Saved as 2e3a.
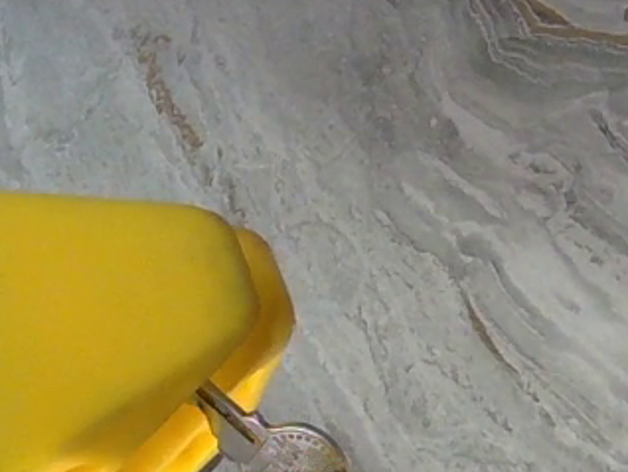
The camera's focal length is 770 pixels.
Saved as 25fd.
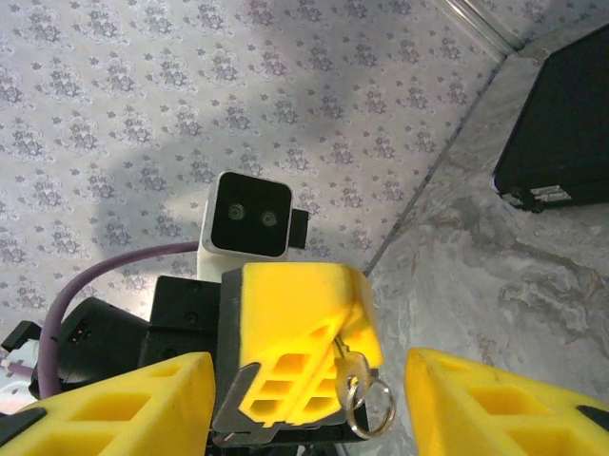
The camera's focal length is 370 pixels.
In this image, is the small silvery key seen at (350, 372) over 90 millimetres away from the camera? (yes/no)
yes
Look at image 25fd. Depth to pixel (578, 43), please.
424 millimetres
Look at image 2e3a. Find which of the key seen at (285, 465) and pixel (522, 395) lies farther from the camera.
pixel (522, 395)
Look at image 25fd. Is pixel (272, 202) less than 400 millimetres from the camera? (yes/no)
yes
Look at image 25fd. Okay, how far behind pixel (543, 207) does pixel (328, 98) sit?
287 millimetres
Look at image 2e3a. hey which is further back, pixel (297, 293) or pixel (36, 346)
pixel (297, 293)
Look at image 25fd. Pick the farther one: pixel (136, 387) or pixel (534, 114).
pixel (534, 114)
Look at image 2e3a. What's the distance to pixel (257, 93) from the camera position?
263 millimetres
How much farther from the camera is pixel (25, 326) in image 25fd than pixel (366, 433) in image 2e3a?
161 millimetres
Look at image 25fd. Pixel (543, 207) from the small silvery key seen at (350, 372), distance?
382 millimetres
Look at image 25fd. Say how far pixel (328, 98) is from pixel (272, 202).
539 millimetres
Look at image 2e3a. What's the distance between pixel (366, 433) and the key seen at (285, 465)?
126 millimetres
